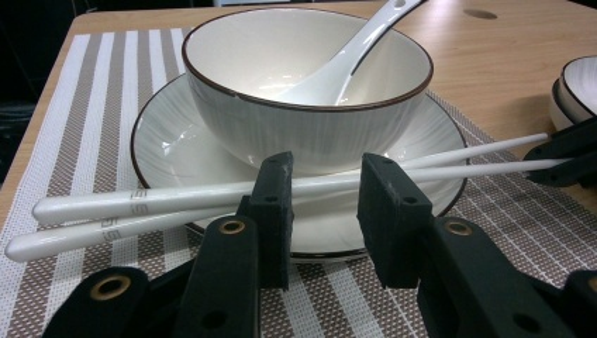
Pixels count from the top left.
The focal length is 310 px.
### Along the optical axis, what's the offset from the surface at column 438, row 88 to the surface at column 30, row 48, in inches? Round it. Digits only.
29

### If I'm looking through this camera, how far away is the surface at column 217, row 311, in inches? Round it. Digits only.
2

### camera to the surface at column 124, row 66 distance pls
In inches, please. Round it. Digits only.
11

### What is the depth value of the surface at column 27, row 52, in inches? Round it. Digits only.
40

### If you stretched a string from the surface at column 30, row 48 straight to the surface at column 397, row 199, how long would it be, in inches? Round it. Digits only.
54

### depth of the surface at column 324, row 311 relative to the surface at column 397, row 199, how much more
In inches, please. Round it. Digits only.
2

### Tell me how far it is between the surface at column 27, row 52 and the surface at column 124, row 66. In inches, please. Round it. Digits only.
43

